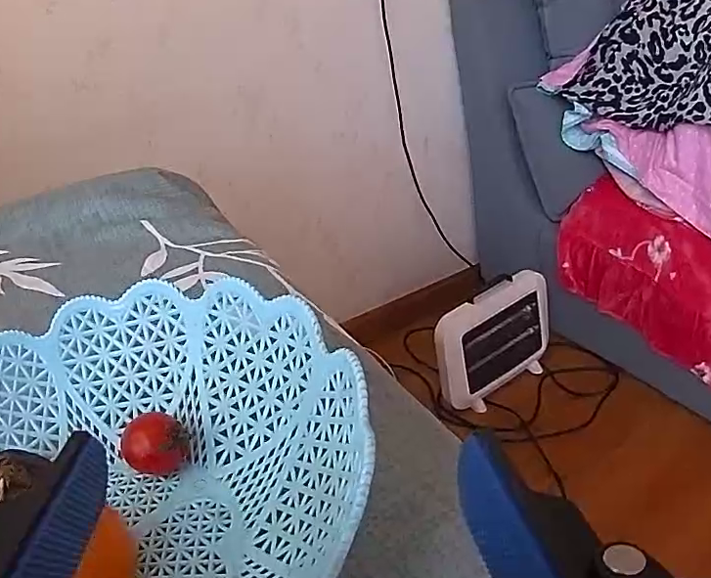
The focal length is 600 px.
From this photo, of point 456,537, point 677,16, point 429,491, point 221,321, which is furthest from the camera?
point 677,16

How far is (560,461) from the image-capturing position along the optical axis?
115.1 centimetres

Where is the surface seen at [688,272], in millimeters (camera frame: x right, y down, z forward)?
(660, -32, 1056)

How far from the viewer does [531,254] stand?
147.0cm

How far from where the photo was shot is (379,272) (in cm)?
154.6

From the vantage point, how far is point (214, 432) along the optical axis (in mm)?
237

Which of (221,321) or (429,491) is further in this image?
(221,321)

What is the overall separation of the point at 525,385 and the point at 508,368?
0.06 metres

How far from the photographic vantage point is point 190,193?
54.8cm

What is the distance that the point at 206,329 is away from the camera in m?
0.25

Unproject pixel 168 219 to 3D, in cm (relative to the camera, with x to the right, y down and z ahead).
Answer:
(-15.6, -5.9, 48.8)

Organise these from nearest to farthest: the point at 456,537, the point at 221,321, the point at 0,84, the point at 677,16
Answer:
the point at 456,537
the point at 221,321
the point at 0,84
the point at 677,16

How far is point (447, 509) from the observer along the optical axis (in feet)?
0.66

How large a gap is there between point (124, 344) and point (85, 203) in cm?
31.8

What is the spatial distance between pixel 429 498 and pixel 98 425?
0.491ft

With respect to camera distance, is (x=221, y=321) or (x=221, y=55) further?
(x=221, y=55)

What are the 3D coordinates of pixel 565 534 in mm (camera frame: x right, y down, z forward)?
(32, 36, 81)

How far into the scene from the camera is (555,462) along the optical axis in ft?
3.77

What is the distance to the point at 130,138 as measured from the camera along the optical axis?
110.7 centimetres

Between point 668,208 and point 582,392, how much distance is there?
0.46 meters

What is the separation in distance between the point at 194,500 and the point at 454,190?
144.2cm

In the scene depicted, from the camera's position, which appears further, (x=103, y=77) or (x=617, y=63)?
(x=617, y=63)

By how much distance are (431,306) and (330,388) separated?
58.06 inches
